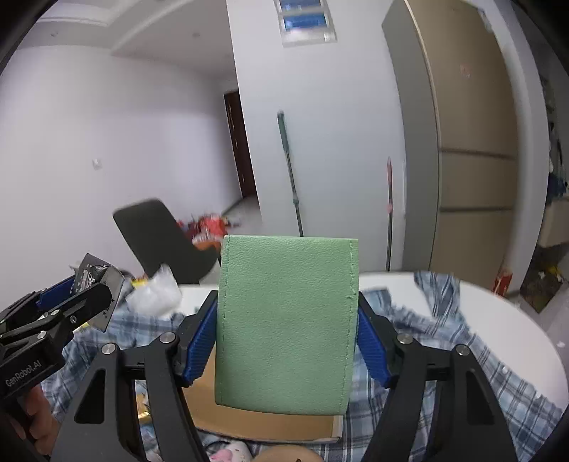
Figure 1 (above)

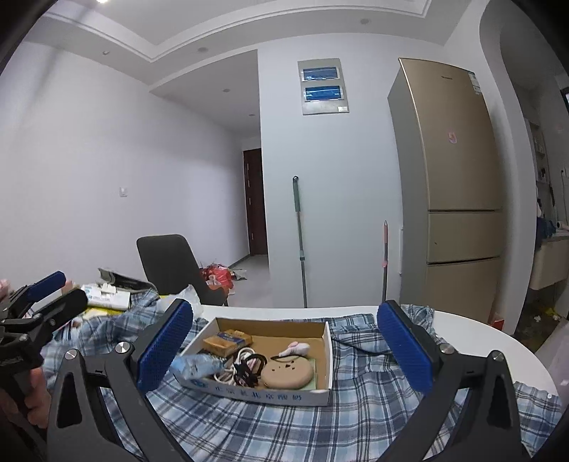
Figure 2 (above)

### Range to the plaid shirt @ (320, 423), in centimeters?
20.4

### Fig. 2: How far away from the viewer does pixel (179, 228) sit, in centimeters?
242.0

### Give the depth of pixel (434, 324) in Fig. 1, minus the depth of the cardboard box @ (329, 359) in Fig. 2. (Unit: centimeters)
-5.5

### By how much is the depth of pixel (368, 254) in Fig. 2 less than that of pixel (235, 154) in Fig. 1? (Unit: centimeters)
255.7

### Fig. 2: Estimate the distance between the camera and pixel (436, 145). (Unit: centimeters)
77.6

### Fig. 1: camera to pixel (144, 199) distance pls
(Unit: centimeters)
185.8

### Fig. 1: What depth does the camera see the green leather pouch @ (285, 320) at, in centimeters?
9.7

